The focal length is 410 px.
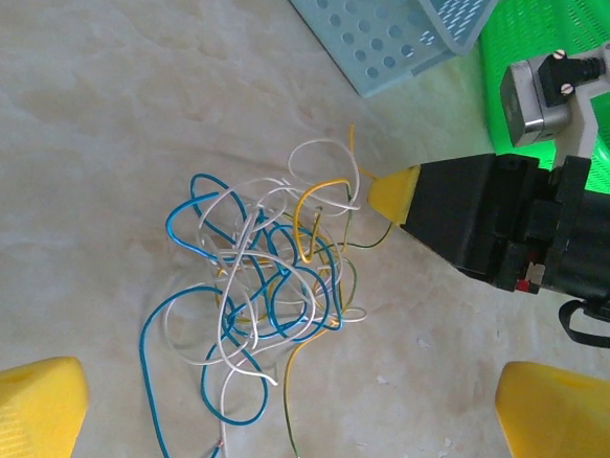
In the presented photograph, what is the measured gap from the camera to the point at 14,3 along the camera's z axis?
0.576ft

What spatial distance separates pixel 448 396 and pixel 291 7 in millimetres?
307

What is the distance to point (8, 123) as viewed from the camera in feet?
0.539

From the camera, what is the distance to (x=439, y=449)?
11.48 inches

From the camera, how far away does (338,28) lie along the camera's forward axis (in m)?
0.285

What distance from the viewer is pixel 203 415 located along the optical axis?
0.190m

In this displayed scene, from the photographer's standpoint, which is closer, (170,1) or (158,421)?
(158,421)

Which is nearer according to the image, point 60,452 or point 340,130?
point 60,452

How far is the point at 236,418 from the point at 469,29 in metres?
0.285

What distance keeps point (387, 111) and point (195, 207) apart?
0.654 feet

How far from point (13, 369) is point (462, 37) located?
0.302m

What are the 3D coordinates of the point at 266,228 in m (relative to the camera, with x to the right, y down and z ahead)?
(-0.022, 0.000, 0.235)

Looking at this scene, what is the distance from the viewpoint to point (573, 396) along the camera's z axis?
0.245 feet

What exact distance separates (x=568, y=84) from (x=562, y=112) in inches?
0.54

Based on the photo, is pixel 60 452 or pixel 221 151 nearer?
pixel 60 452

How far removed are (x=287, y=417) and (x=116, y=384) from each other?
0.092m

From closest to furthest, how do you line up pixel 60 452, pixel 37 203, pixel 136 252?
pixel 60 452, pixel 37 203, pixel 136 252

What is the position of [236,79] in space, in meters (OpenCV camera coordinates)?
(-0.041, -0.090, 0.247)

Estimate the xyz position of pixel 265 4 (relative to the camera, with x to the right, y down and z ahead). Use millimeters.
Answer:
(-27, -152, 277)

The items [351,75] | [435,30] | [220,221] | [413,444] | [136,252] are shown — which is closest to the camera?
[136,252]

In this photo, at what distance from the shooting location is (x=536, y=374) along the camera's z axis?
0.084 metres

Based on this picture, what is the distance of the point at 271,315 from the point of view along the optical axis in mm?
218

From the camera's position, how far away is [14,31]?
0.173 m
